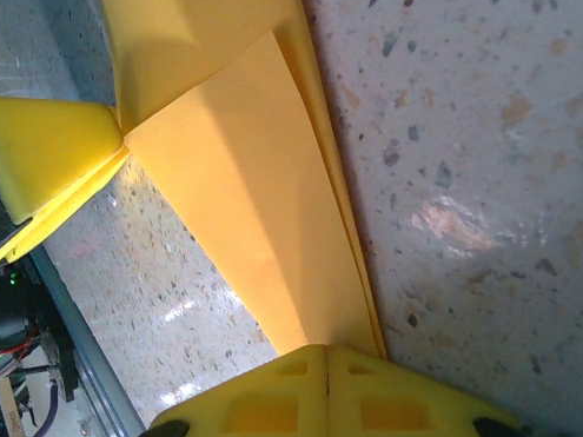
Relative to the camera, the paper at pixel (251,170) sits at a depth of 0.099 metres.
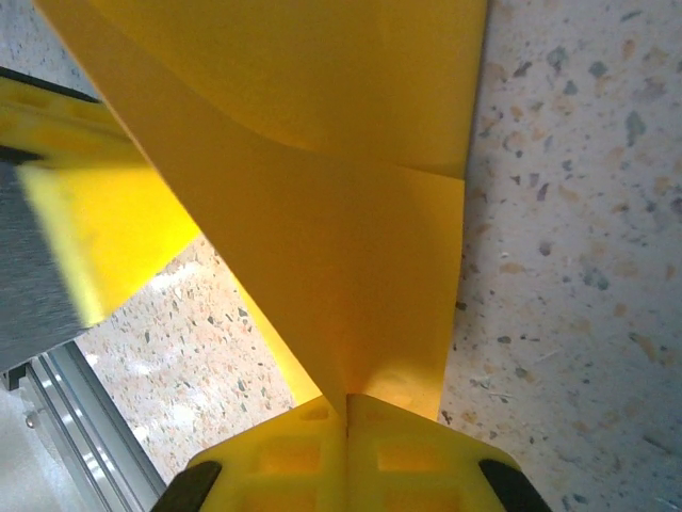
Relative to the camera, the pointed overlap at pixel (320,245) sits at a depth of 0.078 metres.
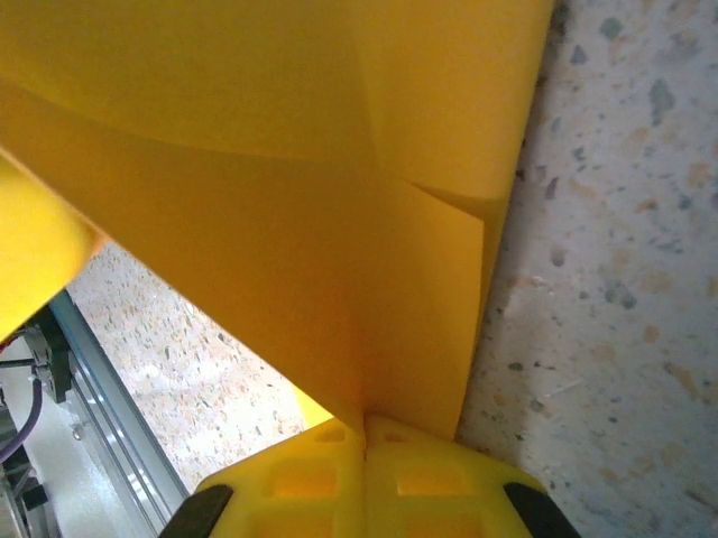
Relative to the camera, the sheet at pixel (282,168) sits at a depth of 0.069 metres.
